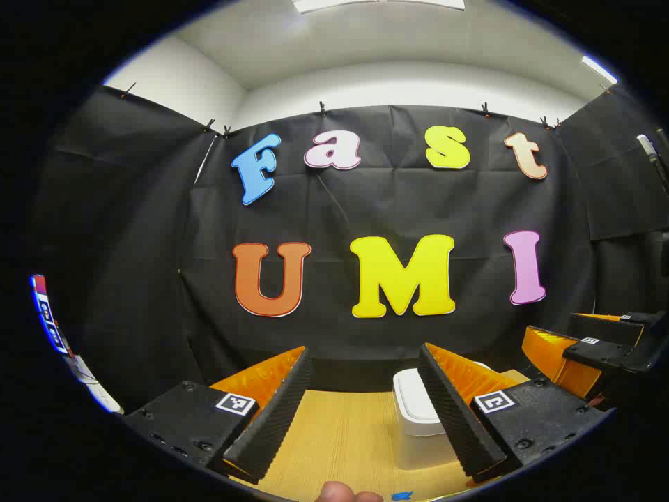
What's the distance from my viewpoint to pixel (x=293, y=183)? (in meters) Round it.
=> 0.88 meters, roughly.
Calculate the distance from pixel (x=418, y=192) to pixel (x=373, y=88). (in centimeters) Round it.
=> Around 82 centimeters.
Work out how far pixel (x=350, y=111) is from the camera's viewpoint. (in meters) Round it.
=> Roughly 0.90 meters.
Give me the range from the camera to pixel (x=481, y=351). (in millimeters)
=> 629 millimeters.
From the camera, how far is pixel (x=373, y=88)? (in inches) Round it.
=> 37 inches, roughly.
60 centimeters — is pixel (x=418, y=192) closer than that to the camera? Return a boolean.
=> false
